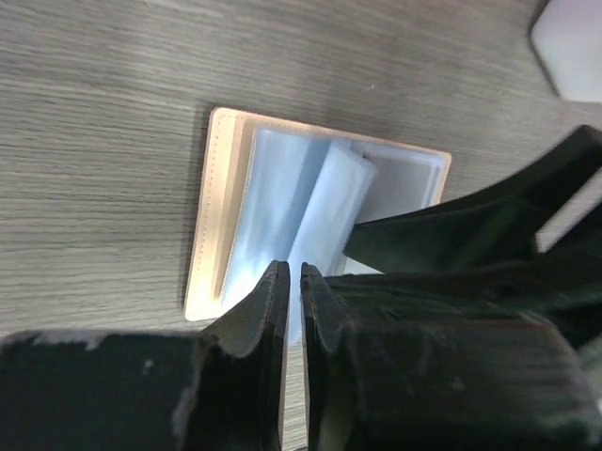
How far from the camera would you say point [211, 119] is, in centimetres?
16.2 cm.
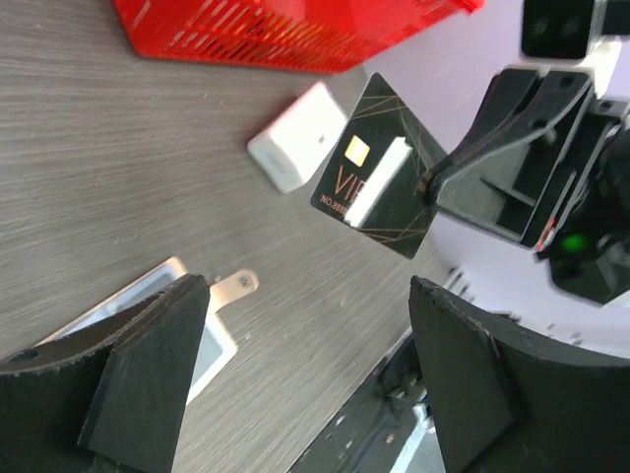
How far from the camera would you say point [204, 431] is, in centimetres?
31.0 cm.
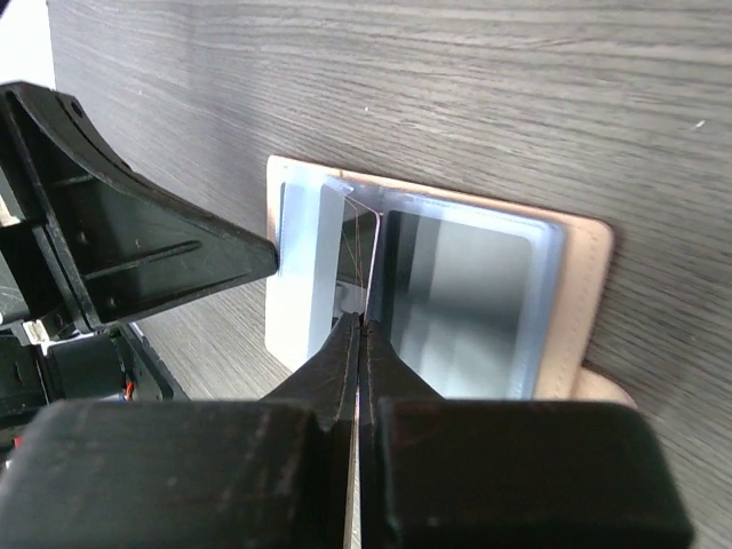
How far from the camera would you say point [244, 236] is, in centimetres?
20.7 cm.
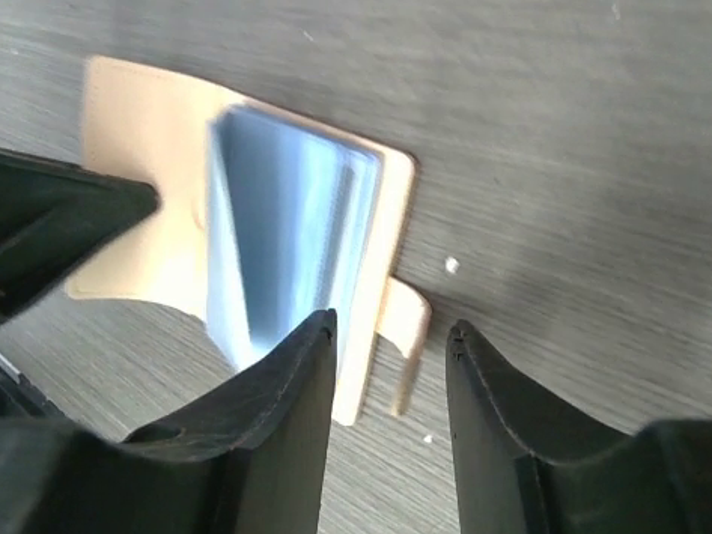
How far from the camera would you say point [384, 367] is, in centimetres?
20.8 cm.
